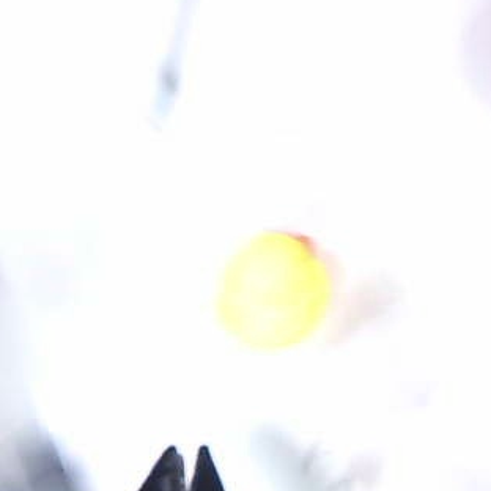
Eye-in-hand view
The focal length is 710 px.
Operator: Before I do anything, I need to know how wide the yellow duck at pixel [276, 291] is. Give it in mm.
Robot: 52 mm or so.
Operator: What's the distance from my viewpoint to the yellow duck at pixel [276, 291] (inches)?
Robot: Close to 11.6 in.
